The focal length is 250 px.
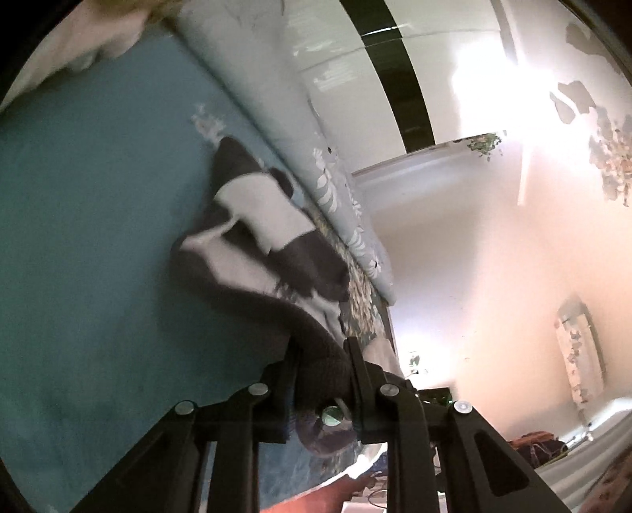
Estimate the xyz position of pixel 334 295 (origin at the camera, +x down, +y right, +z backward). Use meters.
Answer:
(0.076, 0.036, -0.475)

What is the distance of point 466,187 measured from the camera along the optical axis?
272.0 centimetres

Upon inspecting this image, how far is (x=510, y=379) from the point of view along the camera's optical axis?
1.521 m

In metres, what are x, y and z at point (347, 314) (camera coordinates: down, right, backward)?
(0.153, 0.083, -0.634)

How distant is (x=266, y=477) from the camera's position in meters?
0.190

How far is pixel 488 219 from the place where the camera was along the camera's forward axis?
2.361m

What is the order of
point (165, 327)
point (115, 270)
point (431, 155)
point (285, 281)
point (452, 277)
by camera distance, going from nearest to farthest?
point (115, 270) → point (165, 327) → point (285, 281) → point (452, 277) → point (431, 155)

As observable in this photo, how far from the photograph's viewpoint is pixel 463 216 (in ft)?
8.368

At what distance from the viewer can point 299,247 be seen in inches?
15.69

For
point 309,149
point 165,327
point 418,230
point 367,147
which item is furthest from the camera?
point 418,230

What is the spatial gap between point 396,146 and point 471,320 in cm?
177.3

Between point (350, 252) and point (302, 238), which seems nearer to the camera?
point (302, 238)

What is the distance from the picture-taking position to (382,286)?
1.162 meters

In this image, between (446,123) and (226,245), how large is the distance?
216.4 centimetres

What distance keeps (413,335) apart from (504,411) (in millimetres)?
1293

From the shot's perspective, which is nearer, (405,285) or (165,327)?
(165,327)

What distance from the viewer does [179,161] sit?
26.0 centimetres

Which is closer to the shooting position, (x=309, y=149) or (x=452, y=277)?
(x=309, y=149)

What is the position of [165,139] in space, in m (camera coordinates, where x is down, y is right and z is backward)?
(-0.153, -0.191, -0.243)

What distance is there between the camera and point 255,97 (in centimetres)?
46.1

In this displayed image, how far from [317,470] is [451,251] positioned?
265.2 cm

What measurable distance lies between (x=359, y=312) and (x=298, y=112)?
72.8 centimetres

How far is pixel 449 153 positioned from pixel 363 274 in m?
3.285
